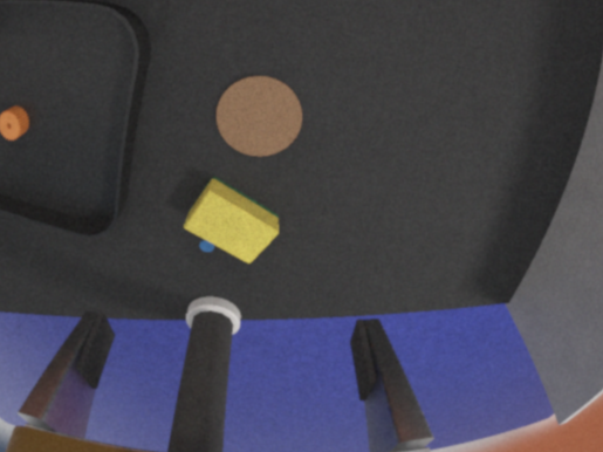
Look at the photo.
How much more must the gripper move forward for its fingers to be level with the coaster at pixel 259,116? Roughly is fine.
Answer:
About 28cm.
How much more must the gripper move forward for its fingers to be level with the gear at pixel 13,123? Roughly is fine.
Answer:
About 26cm.
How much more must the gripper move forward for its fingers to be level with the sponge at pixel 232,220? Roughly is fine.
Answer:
About 25cm.
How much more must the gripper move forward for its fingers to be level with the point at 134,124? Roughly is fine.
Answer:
About 27cm.
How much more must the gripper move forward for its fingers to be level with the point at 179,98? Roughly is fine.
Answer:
About 28cm.
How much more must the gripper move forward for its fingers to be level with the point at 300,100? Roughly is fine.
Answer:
About 28cm.
